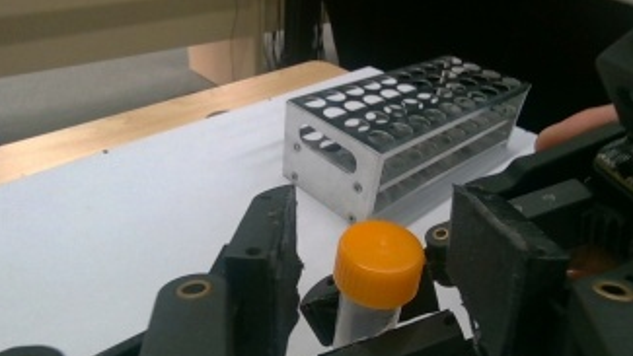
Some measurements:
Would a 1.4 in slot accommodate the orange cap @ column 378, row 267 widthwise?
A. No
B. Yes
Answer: B. Yes
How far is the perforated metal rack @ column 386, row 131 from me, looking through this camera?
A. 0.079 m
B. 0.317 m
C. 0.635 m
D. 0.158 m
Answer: B. 0.317 m
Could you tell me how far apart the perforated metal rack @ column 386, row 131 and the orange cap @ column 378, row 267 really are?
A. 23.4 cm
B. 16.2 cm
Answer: A. 23.4 cm
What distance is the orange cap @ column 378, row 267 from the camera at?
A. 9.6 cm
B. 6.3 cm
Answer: A. 9.6 cm
